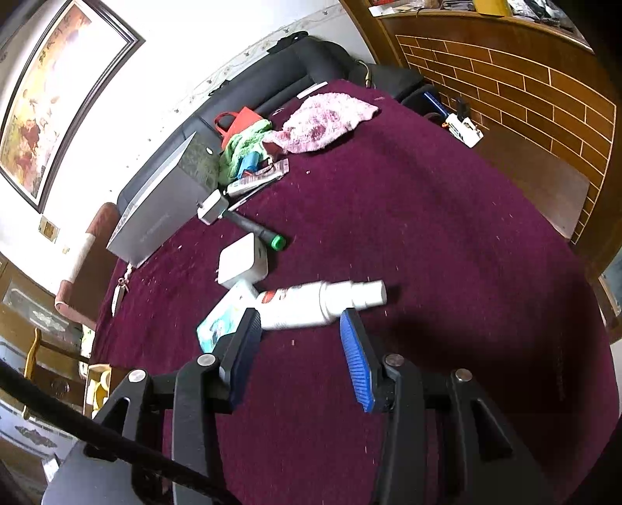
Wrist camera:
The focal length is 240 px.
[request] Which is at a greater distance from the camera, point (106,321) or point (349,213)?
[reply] Point (106,321)
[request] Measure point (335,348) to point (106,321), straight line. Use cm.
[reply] 61.2 cm
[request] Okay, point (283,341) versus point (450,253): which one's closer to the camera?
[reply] Point (450,253)
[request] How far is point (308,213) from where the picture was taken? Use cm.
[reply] 25.1 cm
